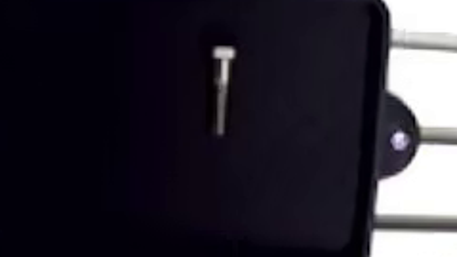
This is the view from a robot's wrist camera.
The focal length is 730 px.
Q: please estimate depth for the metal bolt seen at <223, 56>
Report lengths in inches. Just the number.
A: 13.2
